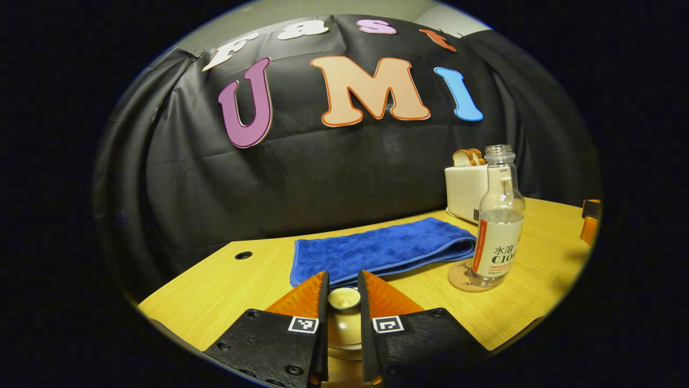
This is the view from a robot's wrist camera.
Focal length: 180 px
* **farther from camera (the folded blue towel @ (377,250) vs the round cork coaster @ (462,279)):** The folded blue towel
* **farther-by the spot at pixel (373,71) vs the spot at pixel (316,249):** 8.8 cm
* **the spot at pixel (389,275) → the round cork coaster @ (462,279) length:** 11.2 cm
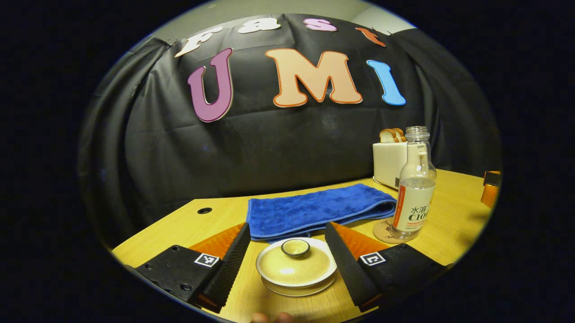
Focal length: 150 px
* **farther from camera (the spot at pixel (200,189) vs the teacup @ (295,268)):** The spot at pixel (200,189)
* **the teacup @ (295,268) → the spot at pixel (200,189) length:** 56.3 cm
